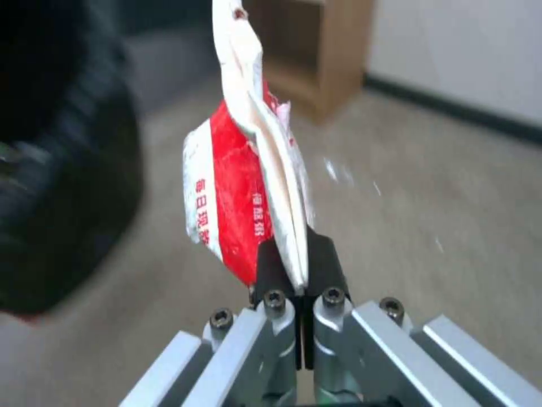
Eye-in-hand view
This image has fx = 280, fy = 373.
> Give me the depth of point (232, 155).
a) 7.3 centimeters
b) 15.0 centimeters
b)
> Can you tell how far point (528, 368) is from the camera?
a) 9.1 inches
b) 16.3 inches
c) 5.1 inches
b)
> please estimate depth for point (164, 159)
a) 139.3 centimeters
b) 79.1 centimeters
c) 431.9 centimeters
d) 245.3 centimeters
b)
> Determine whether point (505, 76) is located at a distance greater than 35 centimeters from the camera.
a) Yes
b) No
a)
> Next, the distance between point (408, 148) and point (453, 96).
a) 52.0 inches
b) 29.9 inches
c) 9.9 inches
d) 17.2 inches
c)
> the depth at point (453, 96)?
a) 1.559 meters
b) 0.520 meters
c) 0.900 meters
c)
